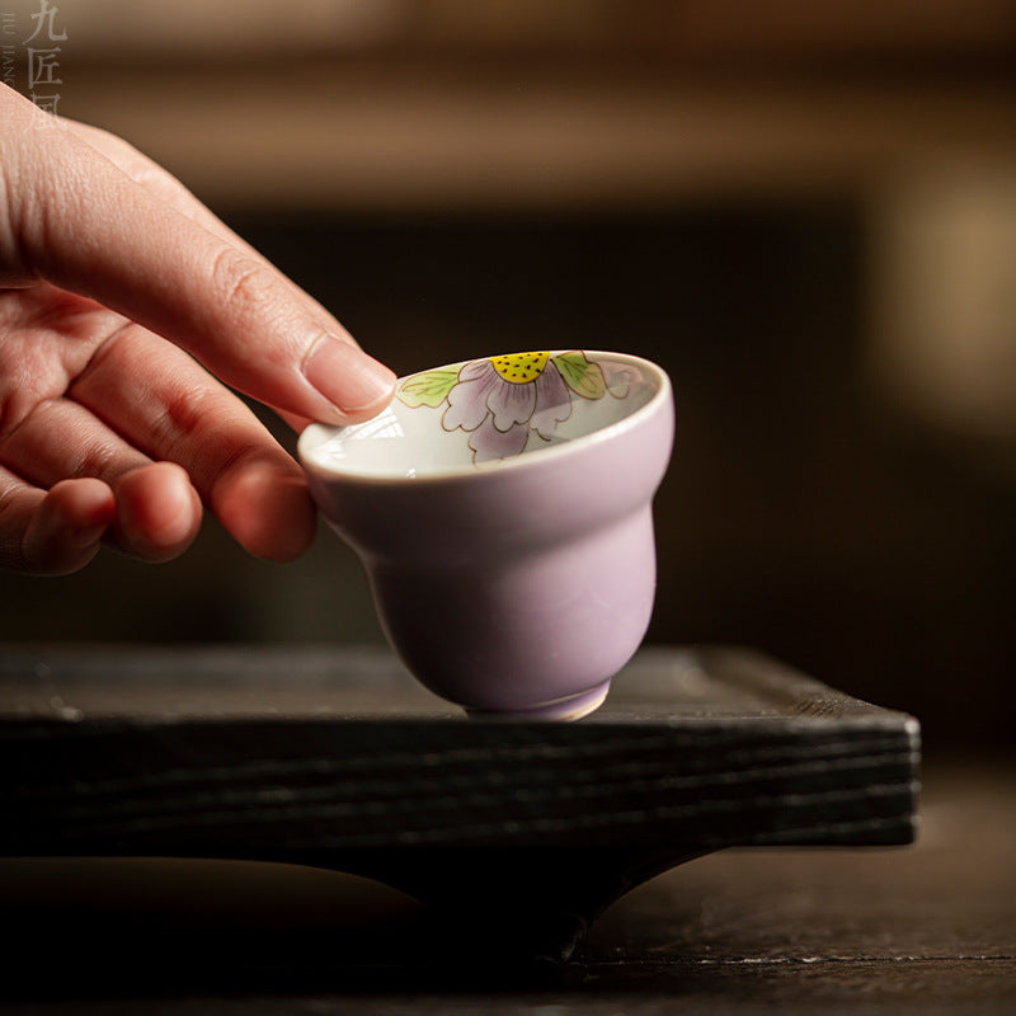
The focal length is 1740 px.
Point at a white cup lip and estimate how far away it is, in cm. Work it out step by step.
Position in the image: (499, 464)
Edge pixels: (306, 469), (669, 398)
Apparent size = sqrt((669 - 306)**2 + (469 - 398)**2) = 370 px
Physical size ~ 6.0 cm
Depth = focal length * physical size / apparent size = 1740 * 6.0 / 370 = 28.2 cm
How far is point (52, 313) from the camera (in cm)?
40.0
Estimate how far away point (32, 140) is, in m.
0.327
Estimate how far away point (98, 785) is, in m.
0.261
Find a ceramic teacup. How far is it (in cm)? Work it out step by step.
Position in the image: (507, 521)
Edge pixels: (504, 356), (509, 714)
Apparent size = sqrt((509 - 504)**2 + (714 - 356)**2) = 358 px
Physical size ~ 6.0 cm
Depth = focal length * physical size / apparent size = 1740 * 6.0 / 358 = 29.2 cm
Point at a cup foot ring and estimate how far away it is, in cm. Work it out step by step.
Position in the image: (554, 708)
Edge pixels: (470, 715), (605, 699)
Apparent size = sqrt((605 - 470)**2 + (715 - 699)**2) = 136 px
Physical size ~ 2.4 cm
Depth = focal length * physical size / apparent size = 1740 * 2.4 / 136 = 30.7 cm
